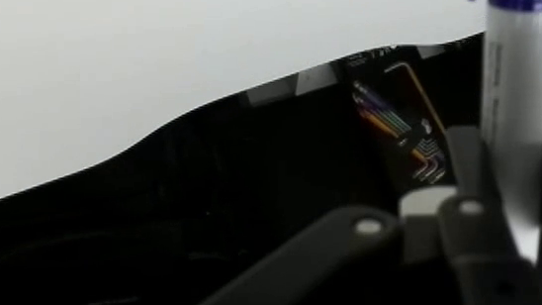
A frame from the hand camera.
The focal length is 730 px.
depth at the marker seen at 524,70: 14 cm
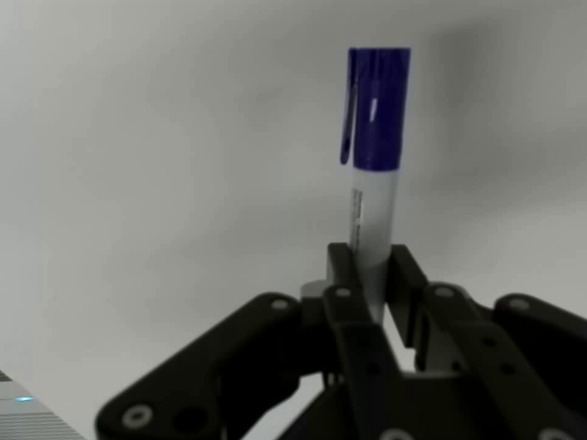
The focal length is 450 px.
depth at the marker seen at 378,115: 14 cm
